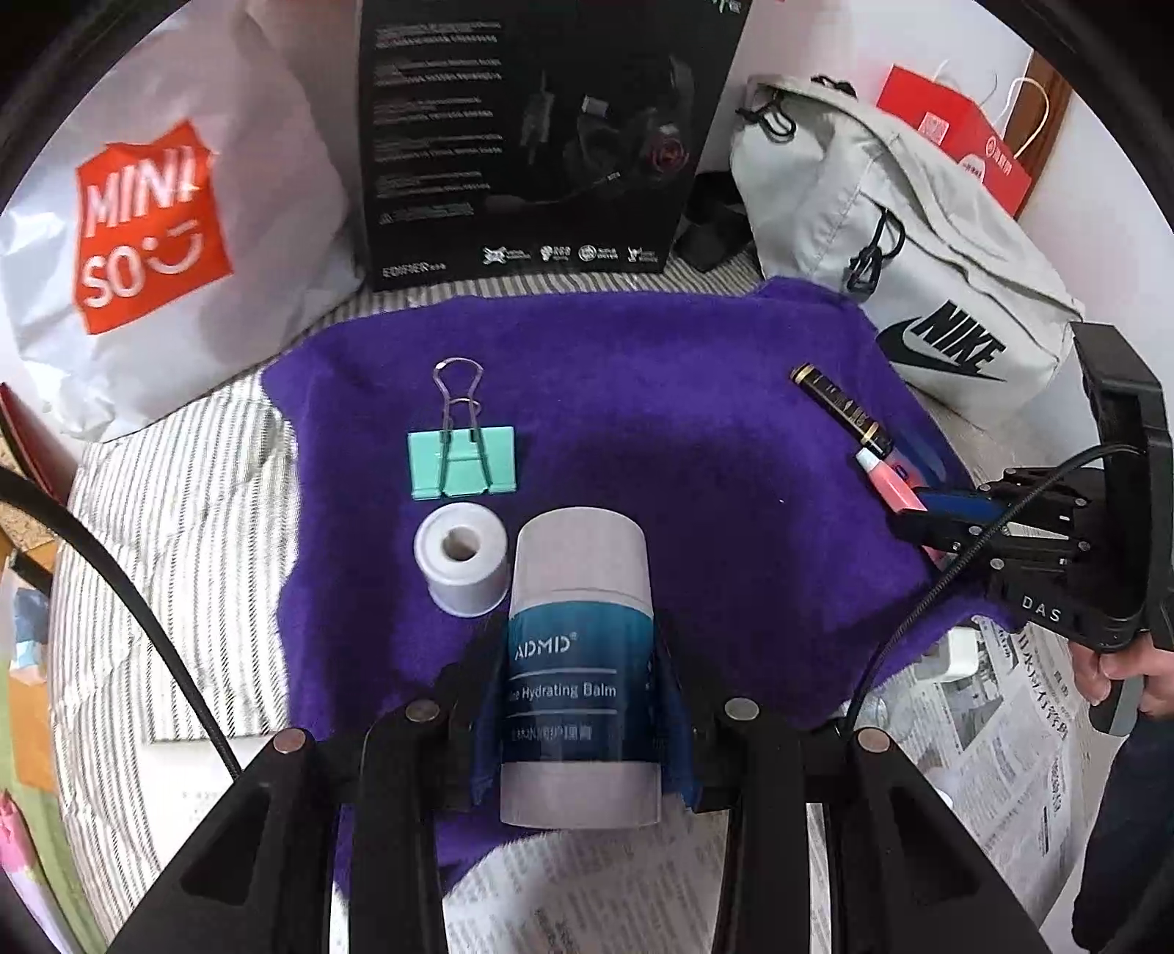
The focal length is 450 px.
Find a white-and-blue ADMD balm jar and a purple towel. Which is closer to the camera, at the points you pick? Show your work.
White-and-blue ADMD balm jar: at (580, 763), depth ≈ 8.0 cm
Purple towel: at (658, 409), depth ≈ 21.7 cm
Compare the depths: 8.0 < 21.7
Answer: white-and-blue ADMD balm jar
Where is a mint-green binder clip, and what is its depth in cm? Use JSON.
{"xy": [450, 461], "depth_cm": 16.8}
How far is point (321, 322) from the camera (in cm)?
22.6
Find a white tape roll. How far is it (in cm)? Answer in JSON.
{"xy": [458, 548], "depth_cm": 14.0}
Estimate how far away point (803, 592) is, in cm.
17.7
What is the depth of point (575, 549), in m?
0.10
